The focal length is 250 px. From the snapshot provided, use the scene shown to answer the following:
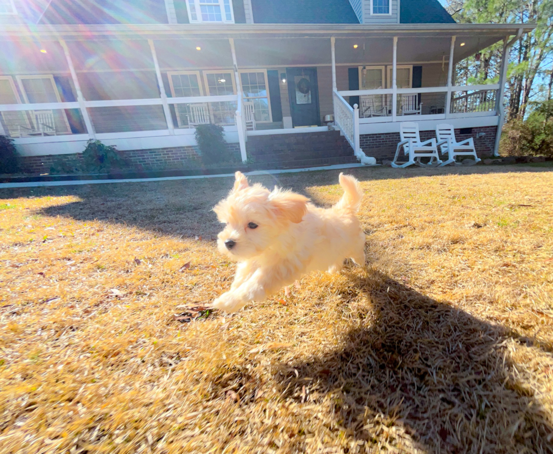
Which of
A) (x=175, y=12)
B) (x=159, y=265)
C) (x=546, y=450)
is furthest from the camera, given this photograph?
(x=175, y=12)

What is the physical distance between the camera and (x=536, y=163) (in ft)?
31.6

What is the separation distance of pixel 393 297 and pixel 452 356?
0.58 meters

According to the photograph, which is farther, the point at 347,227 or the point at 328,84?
the point at 328,84

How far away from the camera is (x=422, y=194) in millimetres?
5109

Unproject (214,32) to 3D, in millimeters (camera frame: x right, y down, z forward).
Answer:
(-2329, -7326, 9289)

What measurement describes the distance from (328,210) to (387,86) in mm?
15638

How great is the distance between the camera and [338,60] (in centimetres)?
1331

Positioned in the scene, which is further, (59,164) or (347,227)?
(59,164)

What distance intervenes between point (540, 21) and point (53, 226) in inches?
1165

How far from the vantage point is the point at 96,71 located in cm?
1191

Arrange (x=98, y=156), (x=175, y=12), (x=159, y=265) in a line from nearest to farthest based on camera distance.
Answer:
(x=159, y=265) → (x=98, y=156) → (x=175, y=12)

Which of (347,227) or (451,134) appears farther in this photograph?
(451,134)

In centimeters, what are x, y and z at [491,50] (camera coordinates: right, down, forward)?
(1667, -1369, 1914)

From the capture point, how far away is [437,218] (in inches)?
141

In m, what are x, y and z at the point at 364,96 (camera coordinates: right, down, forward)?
(4.68, -6.94, 13.16)

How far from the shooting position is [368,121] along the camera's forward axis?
36.9ft

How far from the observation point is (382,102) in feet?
43.9

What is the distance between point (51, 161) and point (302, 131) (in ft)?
34.2

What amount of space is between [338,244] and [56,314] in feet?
7.67

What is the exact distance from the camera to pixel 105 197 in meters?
6.40

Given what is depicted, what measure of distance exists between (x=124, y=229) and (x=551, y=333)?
4.89 meters

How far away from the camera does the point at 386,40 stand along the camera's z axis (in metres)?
11.4
